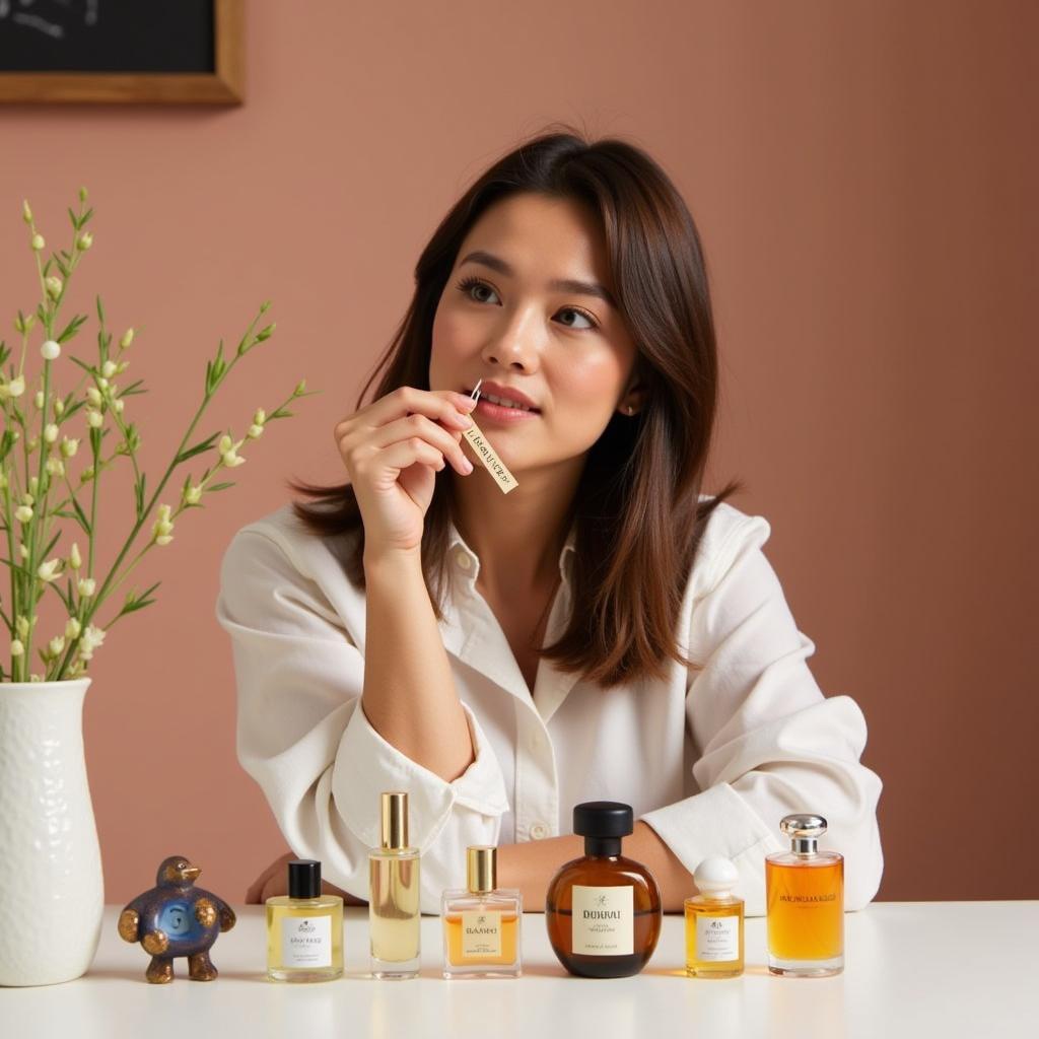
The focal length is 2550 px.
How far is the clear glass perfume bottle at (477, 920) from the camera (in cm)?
158.2
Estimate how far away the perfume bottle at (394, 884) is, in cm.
158.5
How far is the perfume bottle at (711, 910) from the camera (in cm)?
158.7
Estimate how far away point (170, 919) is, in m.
1.579
